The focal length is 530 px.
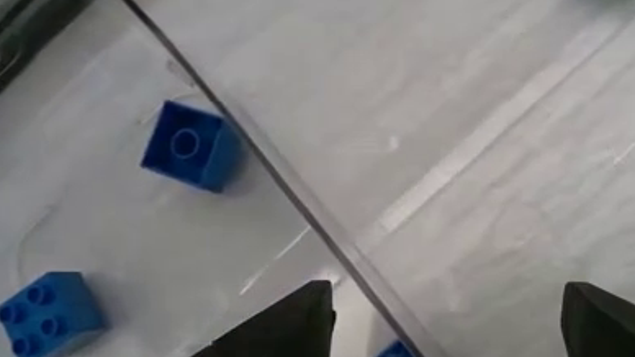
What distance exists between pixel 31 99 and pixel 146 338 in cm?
14.5

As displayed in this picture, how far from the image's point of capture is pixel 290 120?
0.858 feet

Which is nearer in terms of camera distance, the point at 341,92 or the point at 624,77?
the point at 624,77

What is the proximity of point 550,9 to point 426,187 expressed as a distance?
0.098 m

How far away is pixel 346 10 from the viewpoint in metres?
0.264

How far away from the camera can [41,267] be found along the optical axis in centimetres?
28.6

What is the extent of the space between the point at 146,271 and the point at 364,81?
140 mm

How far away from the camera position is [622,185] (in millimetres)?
210

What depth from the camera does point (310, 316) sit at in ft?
0.290

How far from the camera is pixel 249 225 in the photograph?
0.844ft

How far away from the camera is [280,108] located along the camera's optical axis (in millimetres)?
264

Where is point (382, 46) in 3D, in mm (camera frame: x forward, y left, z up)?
(255, -32, 62)

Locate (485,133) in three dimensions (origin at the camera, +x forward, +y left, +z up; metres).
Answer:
(0.232, -0.075, 0.020)

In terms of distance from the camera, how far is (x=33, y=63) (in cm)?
31.2

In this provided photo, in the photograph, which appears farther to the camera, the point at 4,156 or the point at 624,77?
the point at 4,156

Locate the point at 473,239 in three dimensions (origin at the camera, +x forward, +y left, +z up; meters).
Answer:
(0.225, -0.069, -0.027)

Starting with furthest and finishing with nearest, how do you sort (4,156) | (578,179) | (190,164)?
(4,156) → (190,164) → (578,179)

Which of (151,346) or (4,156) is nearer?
(151,346)

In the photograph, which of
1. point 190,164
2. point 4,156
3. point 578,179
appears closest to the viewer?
point 578,179

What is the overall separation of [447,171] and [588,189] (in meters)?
0.061

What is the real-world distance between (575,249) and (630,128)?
0.188 feet

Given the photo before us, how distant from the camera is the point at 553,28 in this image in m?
0.231

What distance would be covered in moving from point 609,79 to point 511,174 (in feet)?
0.194
